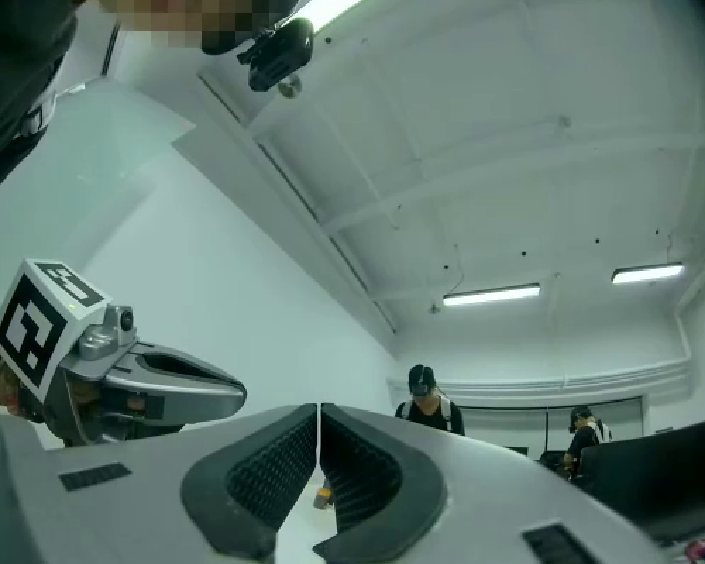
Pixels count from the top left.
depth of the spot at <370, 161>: 2.21 metres
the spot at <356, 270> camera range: 3.39 metres
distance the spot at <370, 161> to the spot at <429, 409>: 2.38 metres
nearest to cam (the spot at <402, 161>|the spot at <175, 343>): the spot at <175, 343>
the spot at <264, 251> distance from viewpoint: 1.81 metres
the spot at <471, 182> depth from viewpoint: 1.94 metres
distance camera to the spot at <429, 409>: 1.28 metres
